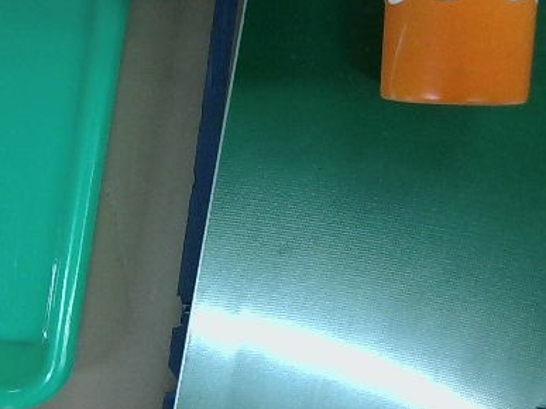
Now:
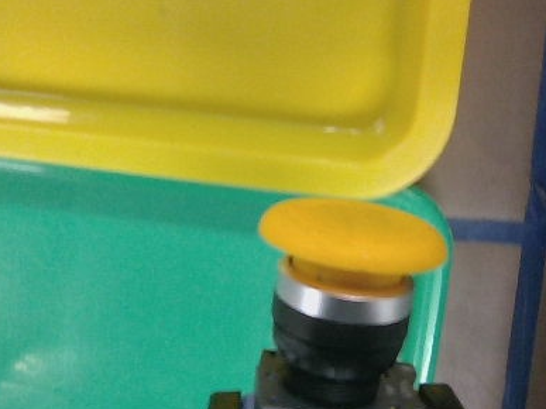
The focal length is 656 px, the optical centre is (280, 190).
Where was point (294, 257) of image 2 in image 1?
out of view
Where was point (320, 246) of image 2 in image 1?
out of view
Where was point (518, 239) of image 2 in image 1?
out of view
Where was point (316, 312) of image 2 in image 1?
out of view
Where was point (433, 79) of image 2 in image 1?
out of view
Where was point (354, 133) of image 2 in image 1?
out of view
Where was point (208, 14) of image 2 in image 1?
out of view
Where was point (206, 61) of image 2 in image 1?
out of view
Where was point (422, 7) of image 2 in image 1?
out of view
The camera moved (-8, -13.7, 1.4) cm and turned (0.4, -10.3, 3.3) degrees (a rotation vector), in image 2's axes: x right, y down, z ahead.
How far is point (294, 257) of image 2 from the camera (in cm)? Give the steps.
In image 1: out of view, so can't triangulate
Estimated depth: about 14.8 cm
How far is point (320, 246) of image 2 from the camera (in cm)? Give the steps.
In image 1: out of view, so can't triangulate
Estimated depth: about 14.2 cm
